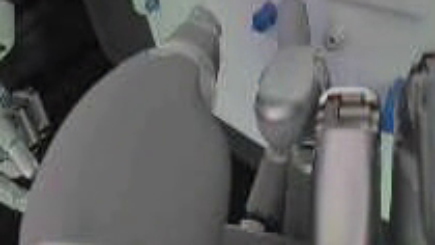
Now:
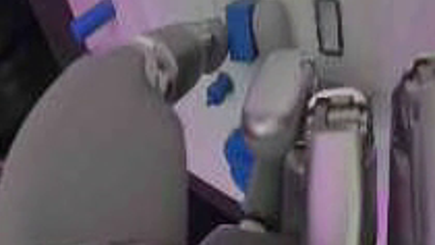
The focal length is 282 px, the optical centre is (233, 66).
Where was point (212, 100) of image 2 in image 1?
[256, 27]
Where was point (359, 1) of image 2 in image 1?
out of view
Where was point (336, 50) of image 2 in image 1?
out of view
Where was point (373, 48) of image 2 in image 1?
out of view
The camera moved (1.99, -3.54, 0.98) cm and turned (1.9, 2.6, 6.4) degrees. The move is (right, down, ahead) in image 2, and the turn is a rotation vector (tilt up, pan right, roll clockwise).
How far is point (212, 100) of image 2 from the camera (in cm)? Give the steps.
Match in image 1: (256, 27)
Lens distortion: too large to triangulate
Depth ≈ 19.4 cm
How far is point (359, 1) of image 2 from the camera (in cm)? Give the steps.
Match in image 1: out of view, so can't triangulate
Depth ≈ 11.1 cm
